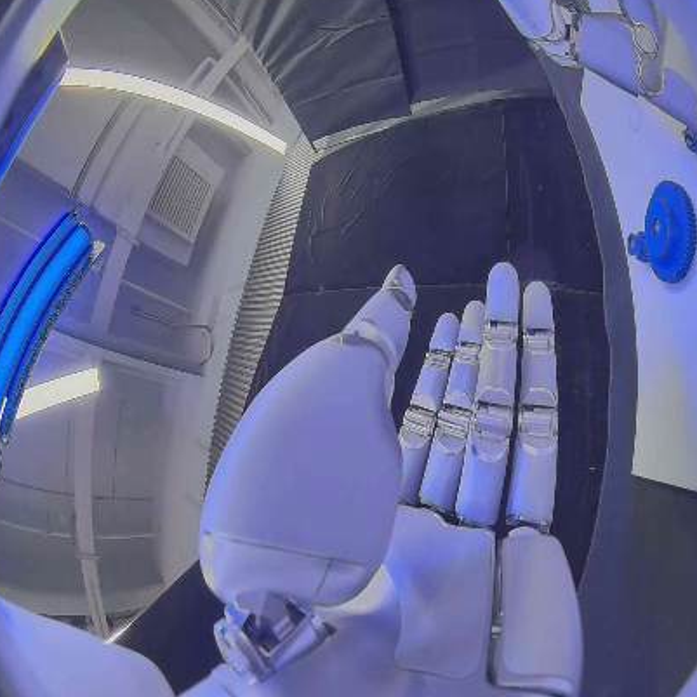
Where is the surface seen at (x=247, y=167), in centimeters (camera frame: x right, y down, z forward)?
(-98.4, -139.2, 193.9)

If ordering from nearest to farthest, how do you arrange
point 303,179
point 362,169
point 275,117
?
point 362,169, point 303,179, point 275,117

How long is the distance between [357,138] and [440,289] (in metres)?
1.01

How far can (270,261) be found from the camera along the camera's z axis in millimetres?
1414

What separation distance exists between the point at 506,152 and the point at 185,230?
7.359 ft

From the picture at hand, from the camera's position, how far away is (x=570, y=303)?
494 mm

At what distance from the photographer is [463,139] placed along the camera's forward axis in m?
0.81

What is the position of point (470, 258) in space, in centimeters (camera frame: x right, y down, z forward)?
(40.3, -25.0, 70.6)

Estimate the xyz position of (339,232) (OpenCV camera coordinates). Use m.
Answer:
(-0.047, -0.449, 1.089)

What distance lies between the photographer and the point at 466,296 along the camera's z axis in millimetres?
686

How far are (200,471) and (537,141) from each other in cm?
235.8

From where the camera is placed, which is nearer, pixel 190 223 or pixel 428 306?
pixel 428 306

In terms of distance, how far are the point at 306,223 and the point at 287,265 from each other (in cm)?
21.8

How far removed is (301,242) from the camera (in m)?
1.25

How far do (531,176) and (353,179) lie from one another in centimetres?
83.2

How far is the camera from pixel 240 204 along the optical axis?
1.83m

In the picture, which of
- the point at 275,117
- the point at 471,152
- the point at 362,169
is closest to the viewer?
the point at 471,152

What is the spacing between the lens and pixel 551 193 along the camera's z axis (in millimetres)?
563

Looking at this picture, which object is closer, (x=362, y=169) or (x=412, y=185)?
(x=412, y=185)

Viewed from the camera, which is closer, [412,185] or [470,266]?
[470,266]

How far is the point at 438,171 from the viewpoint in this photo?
848 mm

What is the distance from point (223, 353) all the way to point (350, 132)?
4.631 feet

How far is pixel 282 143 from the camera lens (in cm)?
171.2
